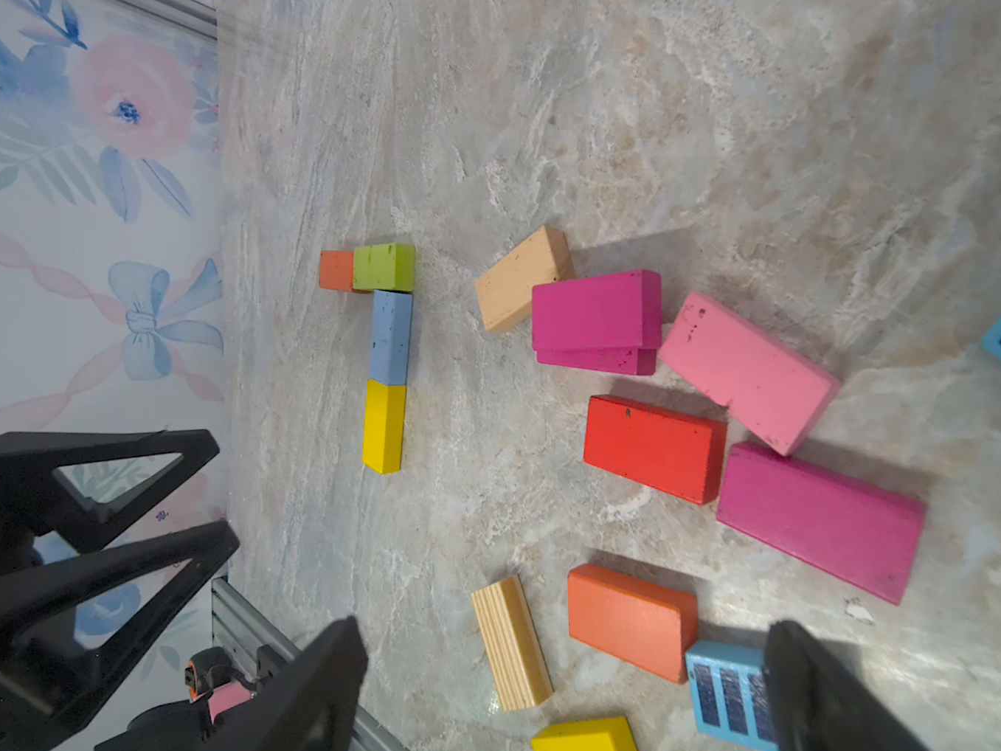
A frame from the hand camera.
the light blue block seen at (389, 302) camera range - 34.4 cm.
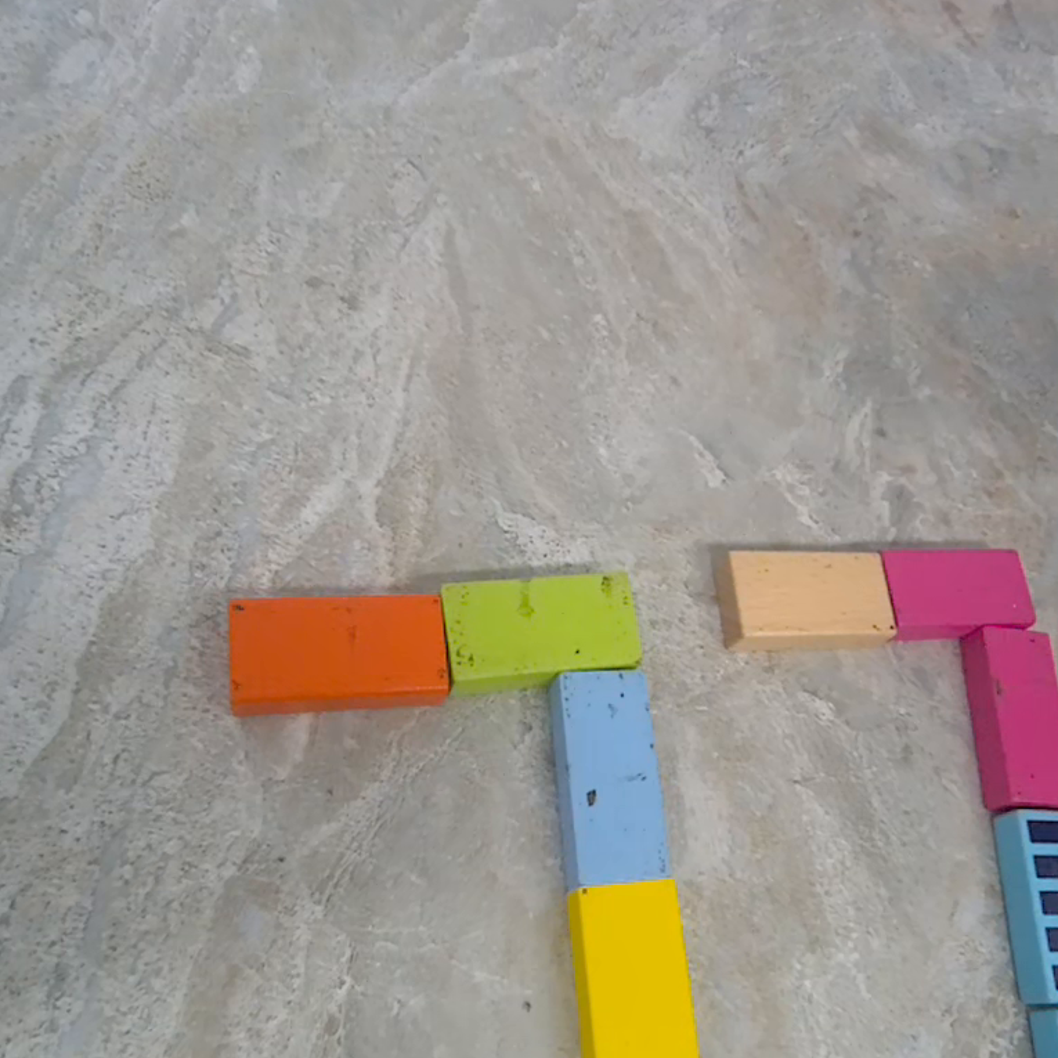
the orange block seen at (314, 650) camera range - 26.7 cm.
